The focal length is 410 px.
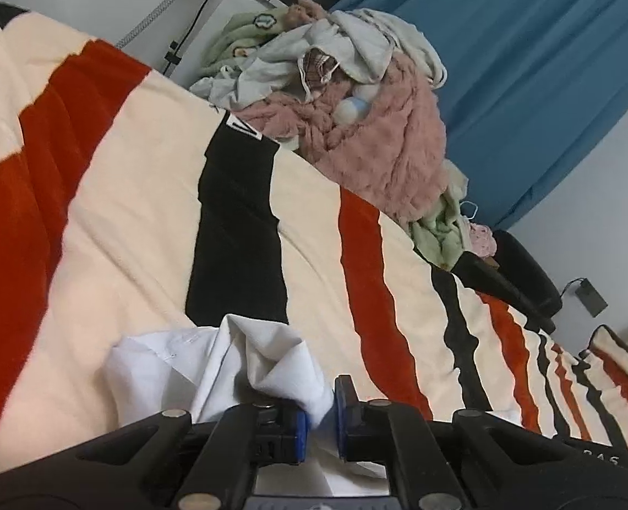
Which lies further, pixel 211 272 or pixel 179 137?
pixel 179 137

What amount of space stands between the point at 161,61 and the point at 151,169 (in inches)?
46.11

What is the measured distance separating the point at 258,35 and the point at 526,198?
1.62 metres

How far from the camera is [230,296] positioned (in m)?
0.31

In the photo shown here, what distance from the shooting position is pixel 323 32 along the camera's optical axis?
107.7 cm

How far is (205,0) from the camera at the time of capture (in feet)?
3.79

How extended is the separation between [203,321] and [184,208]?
0.421ft

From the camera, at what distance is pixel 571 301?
160.5 centimetres

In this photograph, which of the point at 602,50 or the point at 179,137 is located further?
the point at 602,50

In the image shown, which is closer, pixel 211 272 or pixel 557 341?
pixel 211 272

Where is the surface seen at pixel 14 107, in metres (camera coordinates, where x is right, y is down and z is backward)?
(-0.244, -0.126, -0.251)

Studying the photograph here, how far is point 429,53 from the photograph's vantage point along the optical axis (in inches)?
48.38

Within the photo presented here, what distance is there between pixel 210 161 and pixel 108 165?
0.14m

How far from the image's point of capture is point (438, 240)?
1420mm

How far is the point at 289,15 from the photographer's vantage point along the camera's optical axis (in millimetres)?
1144

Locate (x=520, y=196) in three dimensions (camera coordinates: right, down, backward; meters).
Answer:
(1.121, -0.337, -2.012)

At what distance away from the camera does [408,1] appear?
53.85 inches

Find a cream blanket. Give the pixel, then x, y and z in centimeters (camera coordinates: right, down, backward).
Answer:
[142, 245], at (-12.7, -0.9, -28.4)
